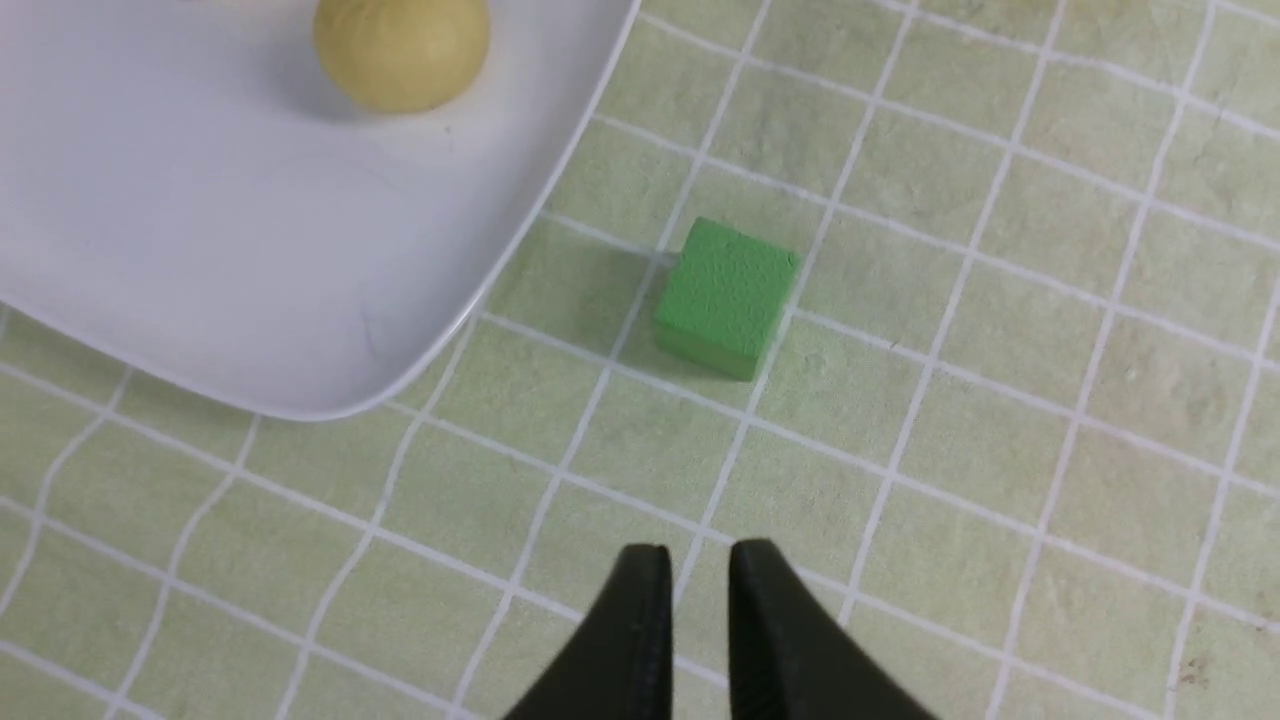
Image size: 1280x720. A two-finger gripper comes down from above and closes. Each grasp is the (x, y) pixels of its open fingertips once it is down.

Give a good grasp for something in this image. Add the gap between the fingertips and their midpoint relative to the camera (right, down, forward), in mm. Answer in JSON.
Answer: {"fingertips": [[643, 282], [804, 347]], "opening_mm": 57, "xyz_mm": [21, -20, 296]}

